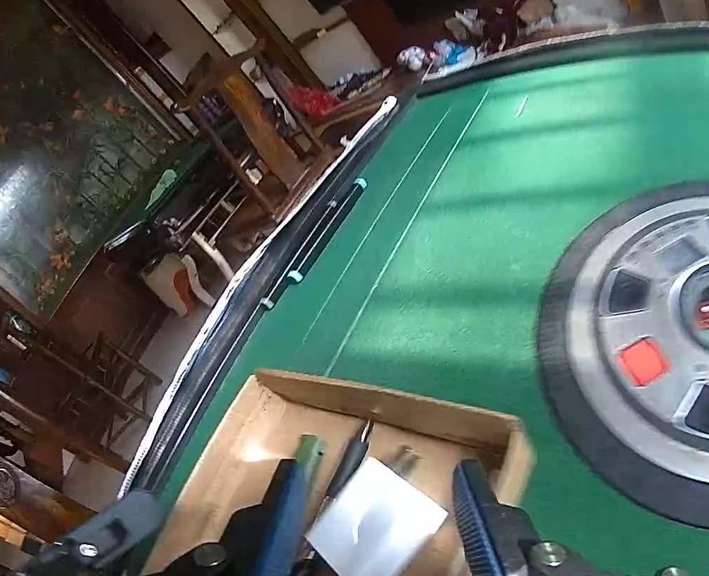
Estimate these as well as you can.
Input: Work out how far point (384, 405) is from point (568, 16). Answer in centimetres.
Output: 221.4 cm.
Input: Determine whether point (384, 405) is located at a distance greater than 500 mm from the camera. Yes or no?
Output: No.
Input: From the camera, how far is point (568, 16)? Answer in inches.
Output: 63.6 in.
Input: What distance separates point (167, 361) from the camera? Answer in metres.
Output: 2.415 m.
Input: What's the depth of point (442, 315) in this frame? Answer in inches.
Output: 11.4 in.
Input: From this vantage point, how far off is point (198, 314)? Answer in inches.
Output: 101.0 in.
